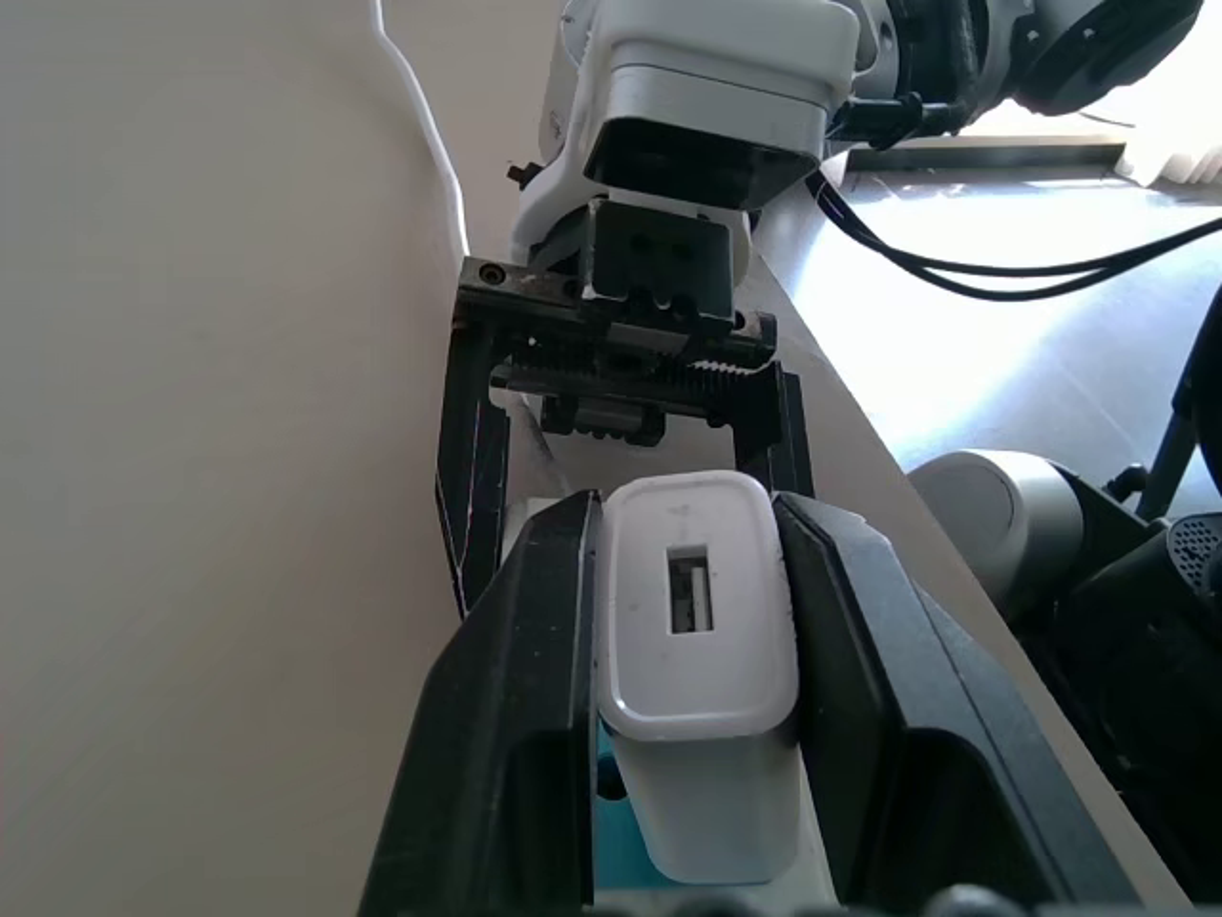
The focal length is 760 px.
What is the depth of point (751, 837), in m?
0.093
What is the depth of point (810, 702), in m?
0.077
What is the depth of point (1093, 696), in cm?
31.1
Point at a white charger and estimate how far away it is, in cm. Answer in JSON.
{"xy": [697, 654], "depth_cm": 8.0}
